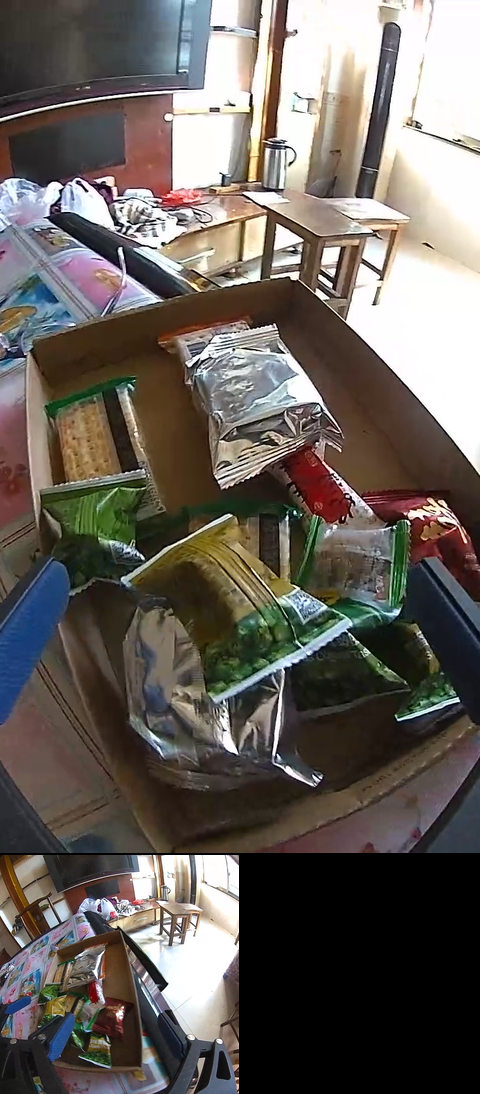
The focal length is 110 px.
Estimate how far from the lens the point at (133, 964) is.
Looking through the camera, the point at (133, 964) is about 28.7 centimeters away.

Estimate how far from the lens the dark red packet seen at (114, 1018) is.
Looking through the camera, the dark red packet seen at (114, 1018) is about 15.7 centimeters away.

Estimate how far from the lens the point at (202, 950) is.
Looking through the camera, the point at (202, 950) is about 125.0 centimeters away.

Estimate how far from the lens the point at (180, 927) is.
Looking through the camera, the point at (180, 927) is about 137.4 centimeters away.

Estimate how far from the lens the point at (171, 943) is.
Looking through the camera, the point at (171, 943) is about 134.2 centimeters away.

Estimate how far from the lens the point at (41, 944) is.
Looking through the camera, the point at (41, 944) is about 47.8 centimeters away.

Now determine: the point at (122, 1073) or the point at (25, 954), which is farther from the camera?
Given the point at (122, 1073) and the point at (25, 954), the farther one from the lens is the point at (25, 954).

